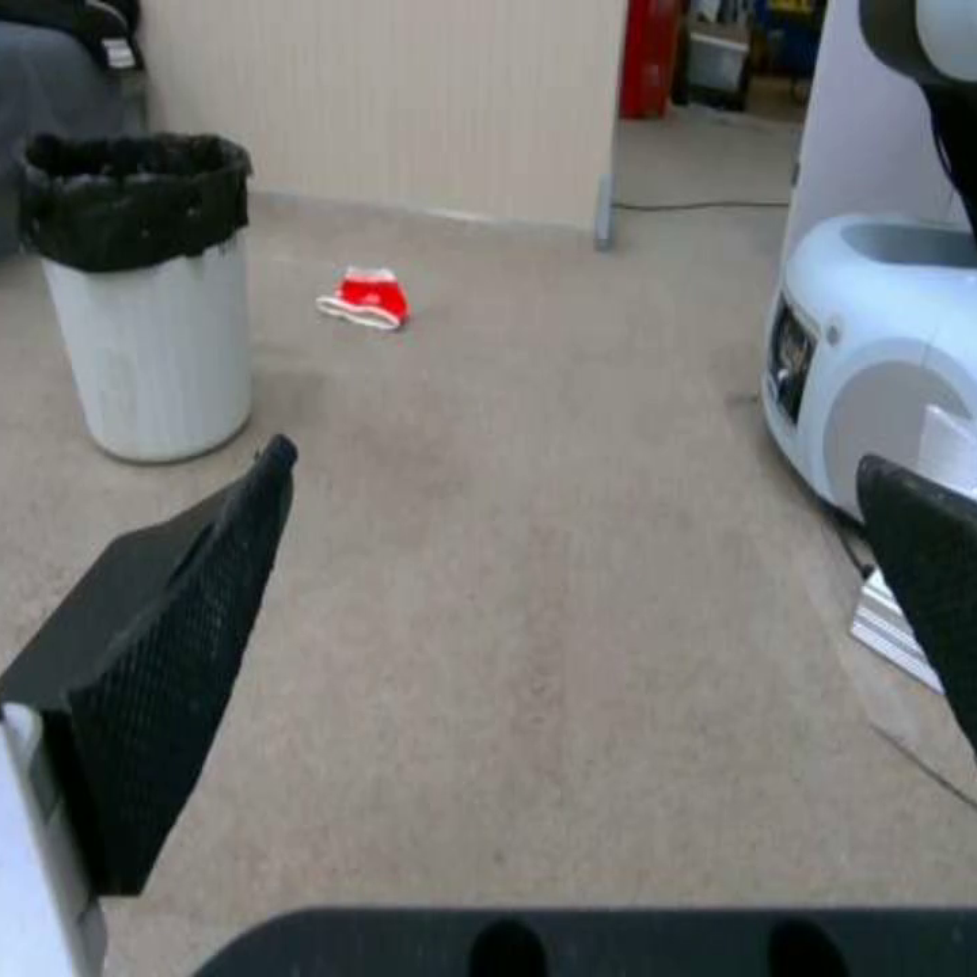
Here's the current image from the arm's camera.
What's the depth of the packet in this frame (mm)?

around 1139 millimeters

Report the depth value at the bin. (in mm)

around 711 millimeters

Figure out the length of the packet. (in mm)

around 130 millimeters

